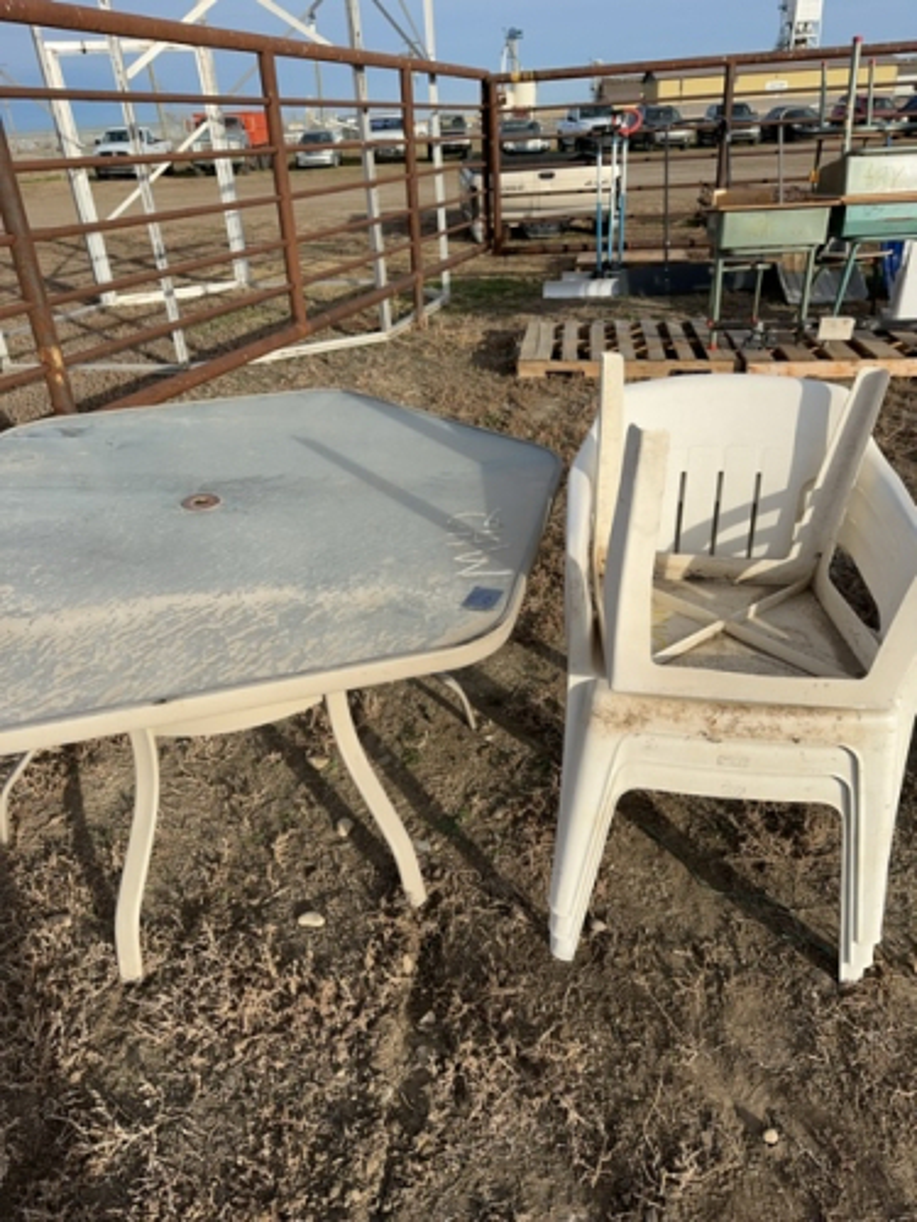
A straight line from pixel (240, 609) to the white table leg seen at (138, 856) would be 0.57 meters long.
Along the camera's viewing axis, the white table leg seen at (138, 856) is 2.17 meters out.
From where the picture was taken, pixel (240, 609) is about 1.96 meters away.
